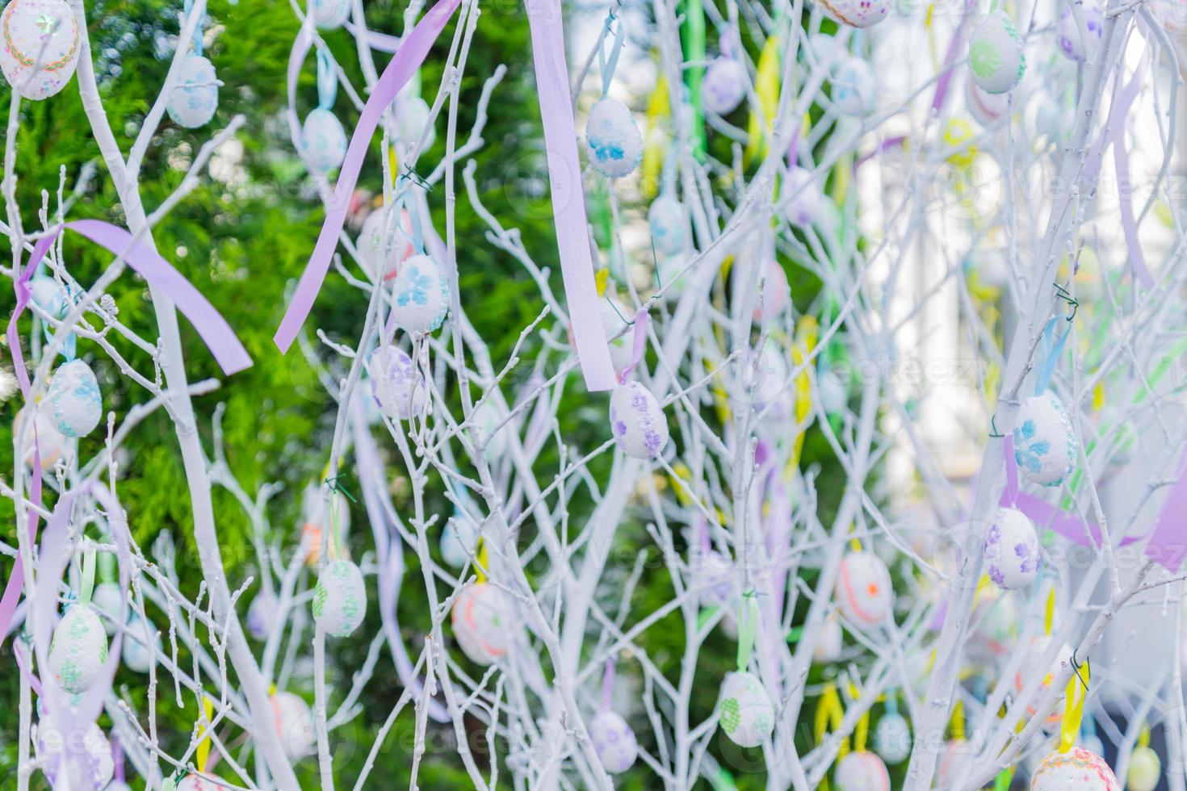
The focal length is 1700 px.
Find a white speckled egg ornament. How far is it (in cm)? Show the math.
Location: (1045, 440)
Edge pixels: (1040, 395), (1050, 485)
Apparent span = √((1050 - 1040)² + (485 - 395)²) = 91 px
Physical span ≈ 5.9 cm
Depth = focal length × physical span / apparent span = 1700 × 5.9 / 91 = 110.2 cm
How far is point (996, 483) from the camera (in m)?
1.171
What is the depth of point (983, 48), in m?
1.162
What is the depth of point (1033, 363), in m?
1.119
